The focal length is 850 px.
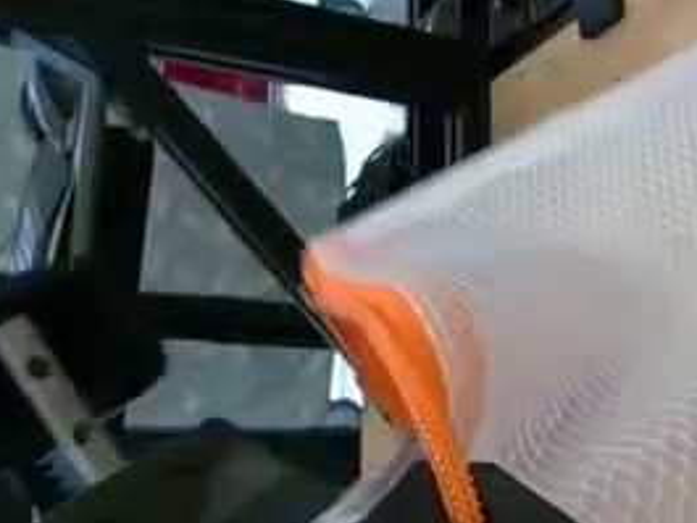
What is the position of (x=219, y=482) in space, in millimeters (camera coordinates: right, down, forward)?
(-31, 53, 201)

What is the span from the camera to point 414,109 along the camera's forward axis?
54.4 centimetres

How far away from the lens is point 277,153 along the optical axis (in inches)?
91.79

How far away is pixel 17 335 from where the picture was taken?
221 mm

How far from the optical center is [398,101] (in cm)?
50.5

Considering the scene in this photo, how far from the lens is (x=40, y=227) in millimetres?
788

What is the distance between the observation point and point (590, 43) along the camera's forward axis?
438 mm

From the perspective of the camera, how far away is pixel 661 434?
5.65 inches

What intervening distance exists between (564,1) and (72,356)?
0.34 metres

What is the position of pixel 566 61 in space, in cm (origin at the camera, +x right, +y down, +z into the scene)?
(11.5, -10.4, 45.5)

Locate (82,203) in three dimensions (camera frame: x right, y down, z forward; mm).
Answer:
(-225, -47, 740)

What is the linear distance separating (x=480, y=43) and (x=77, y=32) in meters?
0.23

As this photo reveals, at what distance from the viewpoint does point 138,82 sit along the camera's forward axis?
43.8 cm

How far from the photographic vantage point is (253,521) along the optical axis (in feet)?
0.63
